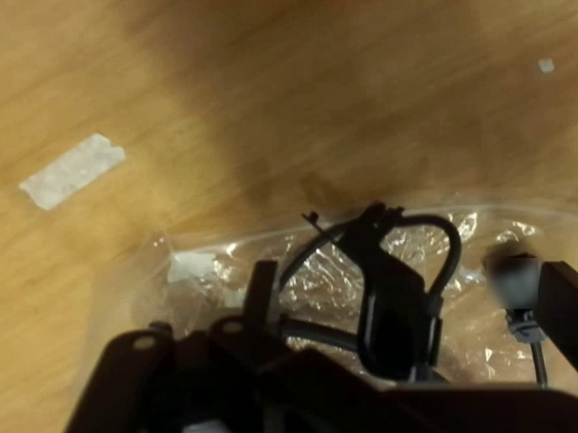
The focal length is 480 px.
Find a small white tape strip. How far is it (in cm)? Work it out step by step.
Pixel: (93, 157)
Edges: (62, 155), (83, 186)
Size in pixels = √((83 - 62)² + (186 - 155)²) = 37 px
Physical size ≈ 1.3 cm
Distance from the camera = focal length · physical size / size in pixels = 480 · 1.3 / 37 = 16.9 cm
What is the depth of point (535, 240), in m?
0.20
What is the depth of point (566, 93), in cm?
17.2
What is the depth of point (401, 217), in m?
0.19
